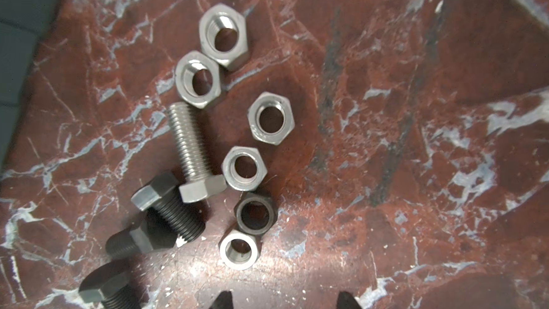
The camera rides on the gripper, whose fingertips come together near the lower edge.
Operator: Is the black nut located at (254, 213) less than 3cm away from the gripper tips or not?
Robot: no
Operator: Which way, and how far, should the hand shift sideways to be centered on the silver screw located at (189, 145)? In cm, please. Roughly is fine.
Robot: About 5cm to the left.
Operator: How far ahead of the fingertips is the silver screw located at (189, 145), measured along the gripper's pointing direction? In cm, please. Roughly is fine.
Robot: Approx. 5cm.
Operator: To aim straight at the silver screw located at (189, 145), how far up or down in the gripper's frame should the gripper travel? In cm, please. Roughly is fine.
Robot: Moving 5cm up aligns it.
